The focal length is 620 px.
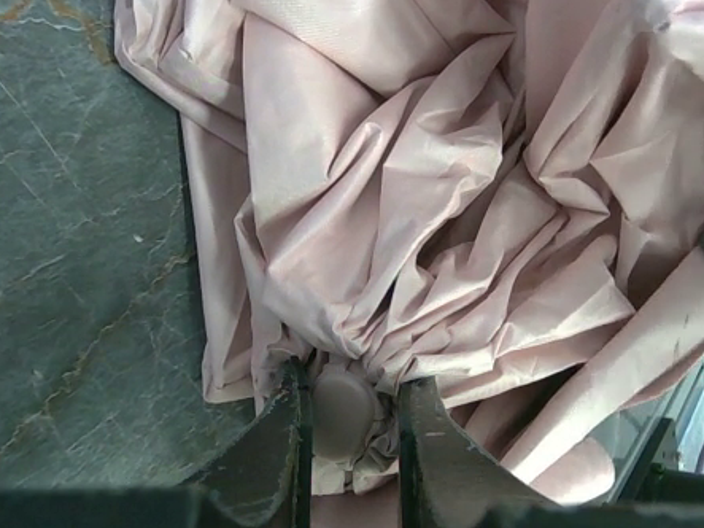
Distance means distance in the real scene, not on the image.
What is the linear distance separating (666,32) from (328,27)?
0.242 ft

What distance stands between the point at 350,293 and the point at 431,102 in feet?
0.175

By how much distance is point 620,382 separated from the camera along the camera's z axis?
6.48 inches

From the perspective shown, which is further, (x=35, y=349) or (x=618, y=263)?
(x=618, y=263)

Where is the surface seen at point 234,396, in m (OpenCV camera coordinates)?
(-0.032, 0.036, 0.167)

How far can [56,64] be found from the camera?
0.142 metres

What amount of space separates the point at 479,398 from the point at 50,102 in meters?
0.119

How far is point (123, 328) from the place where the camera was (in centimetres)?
15.0

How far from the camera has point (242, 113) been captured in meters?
0.161

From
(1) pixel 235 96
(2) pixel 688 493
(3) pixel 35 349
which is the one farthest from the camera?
(2) pixel 688 493

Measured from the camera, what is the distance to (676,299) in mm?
165

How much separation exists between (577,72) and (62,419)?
13.9 cm

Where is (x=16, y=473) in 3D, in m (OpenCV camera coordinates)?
(-0.070, 0.044, 0.129)

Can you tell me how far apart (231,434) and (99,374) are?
44mm

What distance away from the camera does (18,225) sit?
5.24 inches

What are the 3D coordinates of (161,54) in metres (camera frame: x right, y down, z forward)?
(-0.046, -0.050, 0.153)

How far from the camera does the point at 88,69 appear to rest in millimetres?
148

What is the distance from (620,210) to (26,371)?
14.6 centimetres

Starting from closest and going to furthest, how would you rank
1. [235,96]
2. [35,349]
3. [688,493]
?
[35,349] → [235,96] → [688,493]

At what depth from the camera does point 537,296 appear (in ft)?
0.498

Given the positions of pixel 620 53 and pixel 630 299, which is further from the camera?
pixel 630 299

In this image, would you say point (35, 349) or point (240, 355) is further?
point (240, 355)

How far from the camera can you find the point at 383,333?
131 millimetres
